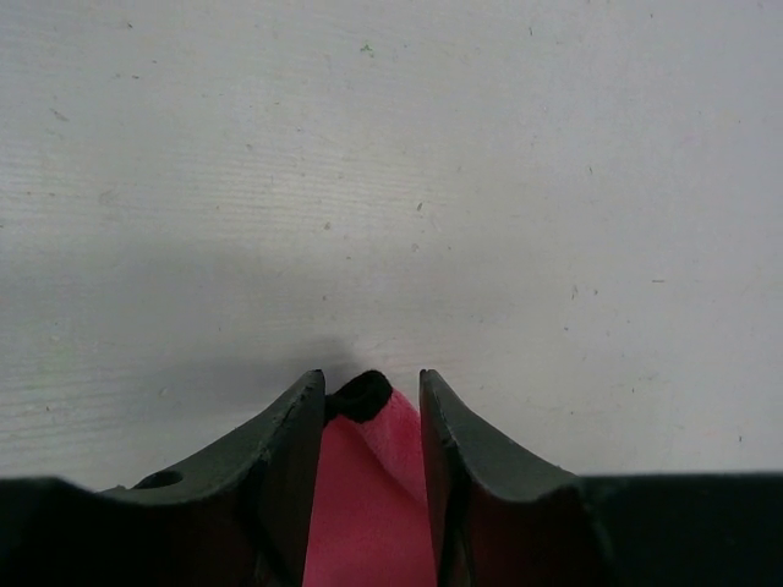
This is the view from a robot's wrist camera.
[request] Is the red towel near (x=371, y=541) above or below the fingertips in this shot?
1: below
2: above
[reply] 1: below
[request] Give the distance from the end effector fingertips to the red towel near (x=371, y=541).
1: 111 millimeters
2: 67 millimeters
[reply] 1: 111 millimeters
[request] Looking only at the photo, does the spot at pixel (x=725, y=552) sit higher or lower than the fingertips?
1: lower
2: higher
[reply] 1: lower
